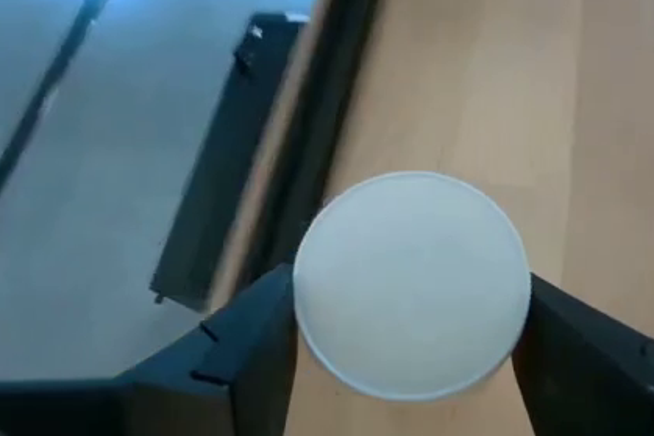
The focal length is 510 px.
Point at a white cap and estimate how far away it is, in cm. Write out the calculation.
Position in the image: (411, 261)
Edge pixels: (412, 172), (412, 399)
Apparent size = 399 − 172 = 227 px
Physical size ≈ 4.3 cm
Distance = focal length × physical size / apparent size = 510 × 4.3 / 227 = 9.7 cm
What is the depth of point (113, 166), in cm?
135.4
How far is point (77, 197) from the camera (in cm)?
133.4
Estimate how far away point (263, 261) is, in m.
0.194
